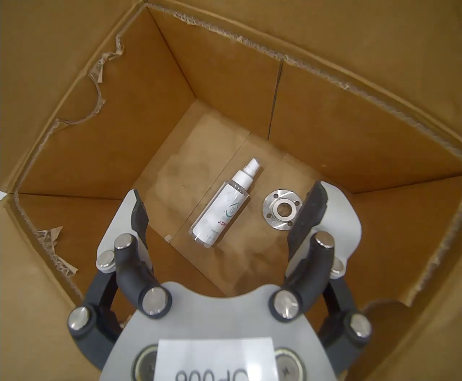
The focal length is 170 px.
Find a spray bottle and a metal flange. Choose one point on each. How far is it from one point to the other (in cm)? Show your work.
Spray bottle: at (224, 210), depth ≈ 23.0 cm
Metal flange: at (282, 209), depth ≈ 23.7 cm
Offset in the image plane ≈ 8.1 cm
Depth offset = 23.7 − 23.0 = 0.7 cm
Distance = √(offset in the image plane² + depth offset²) = √(8.1² + 0.7²) = 8.1 cm
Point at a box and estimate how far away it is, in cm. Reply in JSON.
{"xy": [325, 118], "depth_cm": 14.5}
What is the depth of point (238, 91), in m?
0.20
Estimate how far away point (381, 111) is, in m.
0.10
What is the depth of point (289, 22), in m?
0.10
